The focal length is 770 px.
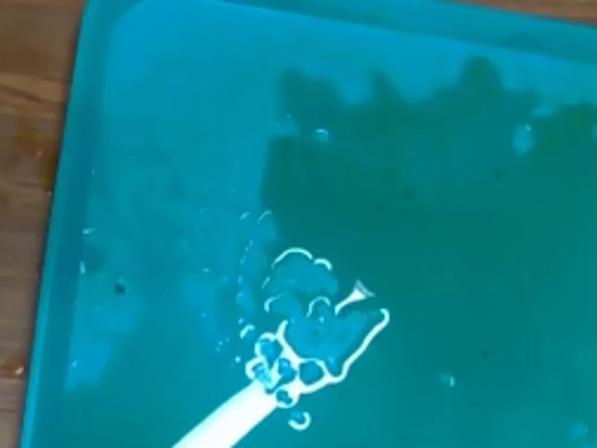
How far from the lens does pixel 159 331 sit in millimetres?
326

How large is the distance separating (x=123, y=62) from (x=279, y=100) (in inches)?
3.09

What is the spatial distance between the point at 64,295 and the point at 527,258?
223 mm

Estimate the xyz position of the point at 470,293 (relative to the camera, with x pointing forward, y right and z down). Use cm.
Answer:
(37.1, 8.2, 3.3)

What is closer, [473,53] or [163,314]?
[163,314]

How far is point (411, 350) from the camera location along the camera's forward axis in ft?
1.16

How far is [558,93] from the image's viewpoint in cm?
43.1

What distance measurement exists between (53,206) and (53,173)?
1.09 inches

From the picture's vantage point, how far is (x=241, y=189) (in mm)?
361

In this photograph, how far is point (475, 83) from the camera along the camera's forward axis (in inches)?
16.51

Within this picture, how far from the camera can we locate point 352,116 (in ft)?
1.28

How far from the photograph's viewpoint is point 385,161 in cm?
38.6

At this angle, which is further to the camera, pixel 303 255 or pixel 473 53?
pixel 473 53

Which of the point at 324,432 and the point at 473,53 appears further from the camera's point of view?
the point at 473,53

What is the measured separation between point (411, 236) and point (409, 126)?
2.42 inches

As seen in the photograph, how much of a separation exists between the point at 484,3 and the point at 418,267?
0.18m

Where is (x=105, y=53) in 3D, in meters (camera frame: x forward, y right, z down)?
(0.367, -0.094, -0.083)

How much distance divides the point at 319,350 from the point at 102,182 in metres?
0.12

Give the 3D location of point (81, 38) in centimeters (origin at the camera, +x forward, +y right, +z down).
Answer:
(35.4, -10.2, -8.6)

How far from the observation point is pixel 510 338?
1.203 ft

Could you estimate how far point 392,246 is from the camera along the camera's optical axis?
37.0 centimetres
